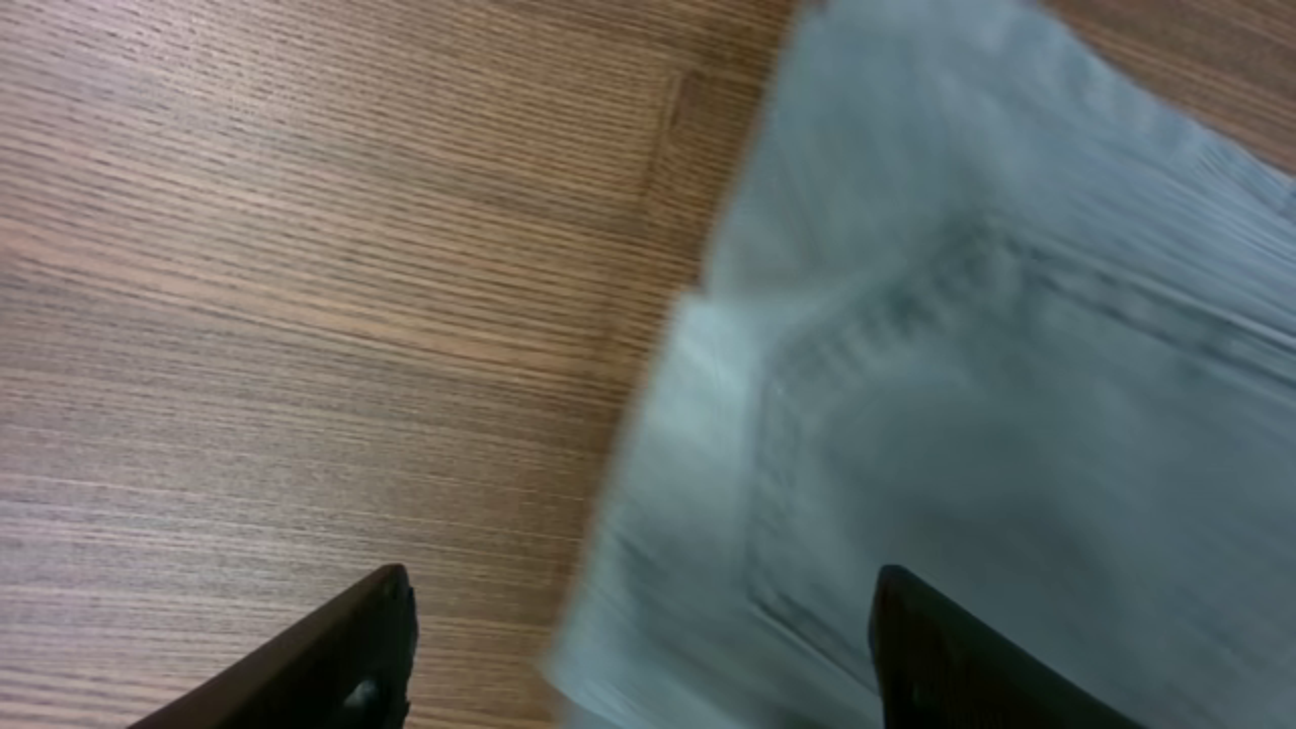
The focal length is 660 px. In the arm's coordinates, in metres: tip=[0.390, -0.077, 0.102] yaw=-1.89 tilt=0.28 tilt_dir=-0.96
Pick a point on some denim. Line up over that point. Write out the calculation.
Denim: at (968, 395)
Where the gripper would land: (586, 390)
Error right in the image ≈ 0.126 m
Error up in the image ≈ -0.004 m
Image right, in the arm's axes = (cos(yaw), sin(yaw)) = (cos(-1.89), sin(-1.89)) = (-0.314, -0.949)
Image up, in the arm's axes = (-sin(yaw), cos(yaw)) = (0.949, -0.314)
Move = error right × image right + error up × image up = 0.126 × (-0.314, -0.949) + (-0.004) × (0.949, -0.314) = (-0.043, -0.118) m
Goal = tip + move = (0.390, -0.077) + (-0.043, -0.118) = (0.347, -0.195) m
Distance to move = √((-0.043)² + (-0.118)²) = 0.126 m
Lined up already (within 0.02 m)? 0.126 ≥ 0.02, so no
